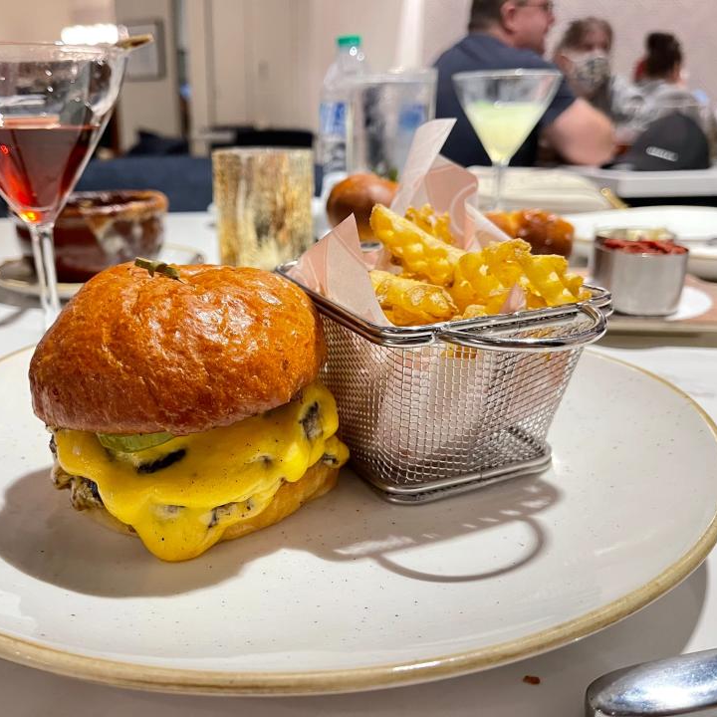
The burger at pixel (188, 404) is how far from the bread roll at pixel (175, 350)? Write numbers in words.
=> two centimetres
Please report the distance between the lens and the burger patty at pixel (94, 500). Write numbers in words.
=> thirty-five centimetres
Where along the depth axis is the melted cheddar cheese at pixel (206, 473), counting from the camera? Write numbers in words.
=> thirty-four centimetres
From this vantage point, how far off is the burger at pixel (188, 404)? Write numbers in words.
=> thirty-three centimetres
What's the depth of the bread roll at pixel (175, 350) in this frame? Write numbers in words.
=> thirty-three centimetres
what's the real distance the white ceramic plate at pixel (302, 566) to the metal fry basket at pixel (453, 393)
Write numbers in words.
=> nine centimetres
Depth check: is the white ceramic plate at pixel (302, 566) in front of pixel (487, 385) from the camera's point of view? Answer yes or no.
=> yes
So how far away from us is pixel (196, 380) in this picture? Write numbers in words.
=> thirty-three centimetres
